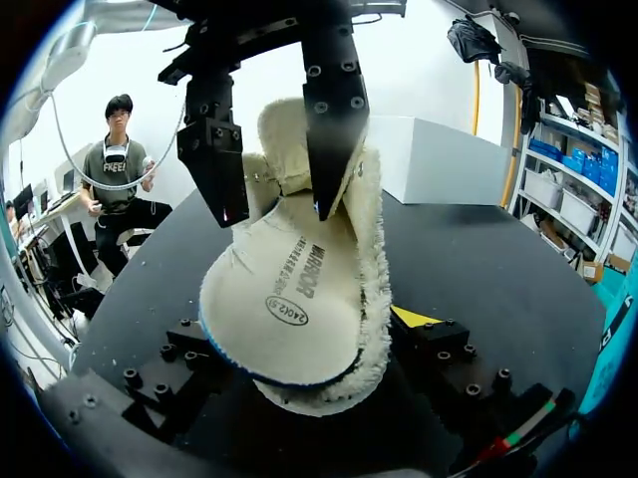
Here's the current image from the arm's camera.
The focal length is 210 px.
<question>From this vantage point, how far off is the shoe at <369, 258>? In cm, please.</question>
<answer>The distance from the camera to the shoe at <369, 258> is 10.5 centimeters.</answer>
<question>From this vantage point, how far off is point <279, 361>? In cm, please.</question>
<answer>The distance from the camera to point <279, 361> is 6.3 centimeters.</answer>
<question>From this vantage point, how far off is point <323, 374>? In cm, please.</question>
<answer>The distance from the camera to point <323, 374> is 6.5 centimeters.</answer>
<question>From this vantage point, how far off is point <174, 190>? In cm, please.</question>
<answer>The distance from the camera to point <174, 190> is 138.3 centimeters.</answer>
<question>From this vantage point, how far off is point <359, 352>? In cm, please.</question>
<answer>The distance from the camera to point <359, 352> is 7.8 centimeters.</answer>
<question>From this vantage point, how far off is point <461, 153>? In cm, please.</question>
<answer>The distance from the camera to point <461, 153> is 28.6 centimeters.</answer>
